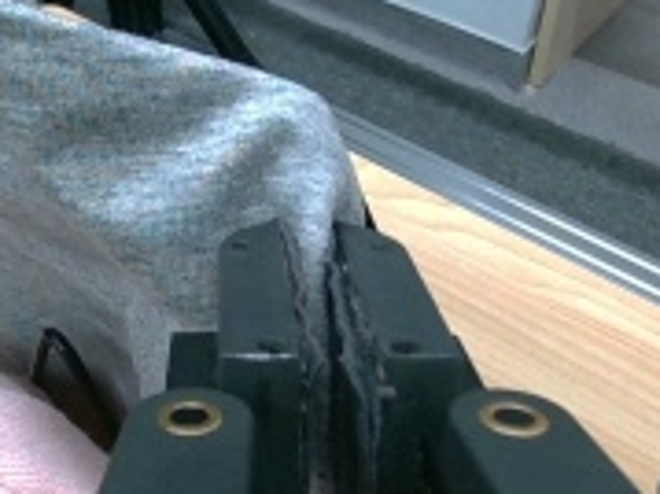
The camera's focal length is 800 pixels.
In this picture, how far from the camera is pixel [621, 38] in feet? Format: JSON
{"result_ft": 5.2}

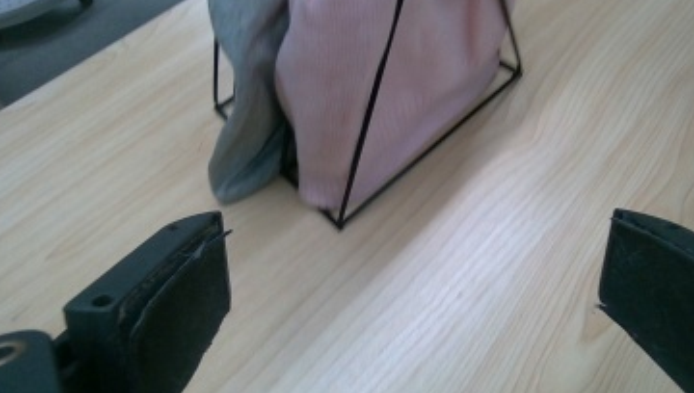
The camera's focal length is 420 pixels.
In this picture, how far from the camera is pixel [340, 62] in feet? Format: JSON
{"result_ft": 0.6}

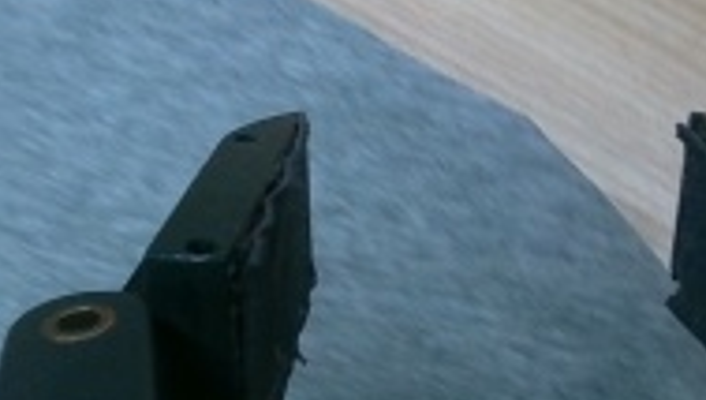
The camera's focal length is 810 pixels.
In this picture, how far from the camera is pixel [450, 106] in feet? Format: JSON
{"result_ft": 0.4}

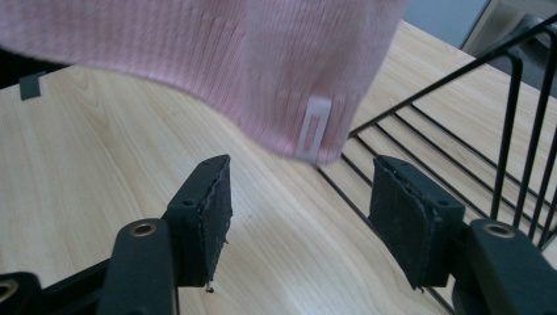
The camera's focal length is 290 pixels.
In this picture, how far from the camera is pixel [456, 110] in feet? Format: JSON
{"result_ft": 1.1}

